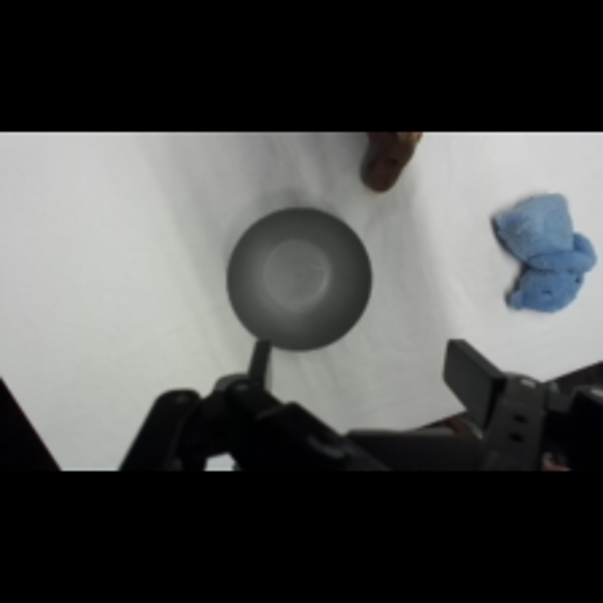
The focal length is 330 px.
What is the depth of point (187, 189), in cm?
42.6
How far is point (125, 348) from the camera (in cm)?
47.4
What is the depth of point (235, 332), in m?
0.47
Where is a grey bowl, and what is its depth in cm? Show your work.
Location: (297, 278)
Edges: (230, 279), (370, 279)
Size in pixels = 370 − 230 = 140 px
True size ≈ 17.4 cm
Distance = focal length × true size ÷ size in pixels = 330 × 17.4 ÷ 140 = 41.0 cm
